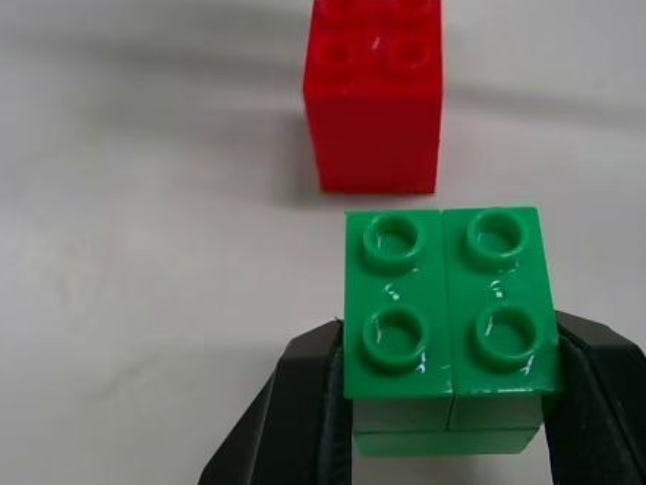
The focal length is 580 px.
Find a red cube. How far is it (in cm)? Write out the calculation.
Pixel: (372, 76)
Opposite edges: (303, 92), (441, 92)
Size in pixels = 441 - 303 = 138 px
True size ≈ 3.0 cm
Depth = focal length * true size / size in pixels = 580 * 3.0 / 138 = 12.6 cm
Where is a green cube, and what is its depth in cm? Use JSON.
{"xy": [399, 369], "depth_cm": 8.2}
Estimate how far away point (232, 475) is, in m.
0.07
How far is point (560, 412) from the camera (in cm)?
8.7
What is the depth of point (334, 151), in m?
0.14
